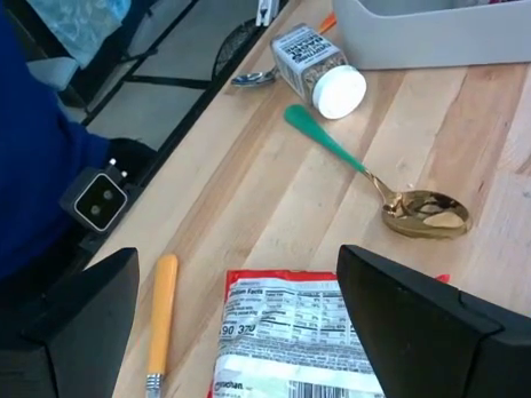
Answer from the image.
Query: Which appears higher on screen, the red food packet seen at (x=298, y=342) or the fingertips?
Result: The fingertips are higher in the 2D image.
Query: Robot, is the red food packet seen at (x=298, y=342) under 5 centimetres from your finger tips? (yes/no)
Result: No.
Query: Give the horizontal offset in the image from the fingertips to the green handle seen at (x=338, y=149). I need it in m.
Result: Roughly 0.096 metres right.
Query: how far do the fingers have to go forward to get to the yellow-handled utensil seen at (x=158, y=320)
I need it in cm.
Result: About 13.3 centimetres.
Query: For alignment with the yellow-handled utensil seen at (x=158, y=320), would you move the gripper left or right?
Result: Going by the photo, left.
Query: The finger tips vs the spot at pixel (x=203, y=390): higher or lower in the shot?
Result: The finger tips are higher in the shot.
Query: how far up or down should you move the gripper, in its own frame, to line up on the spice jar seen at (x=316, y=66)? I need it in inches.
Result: It's 2.1 inches up in the gripper's frame.
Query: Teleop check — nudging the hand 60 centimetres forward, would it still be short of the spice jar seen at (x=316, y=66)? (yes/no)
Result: No.
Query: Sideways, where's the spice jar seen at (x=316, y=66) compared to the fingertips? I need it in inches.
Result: That's 3.2 inches right.
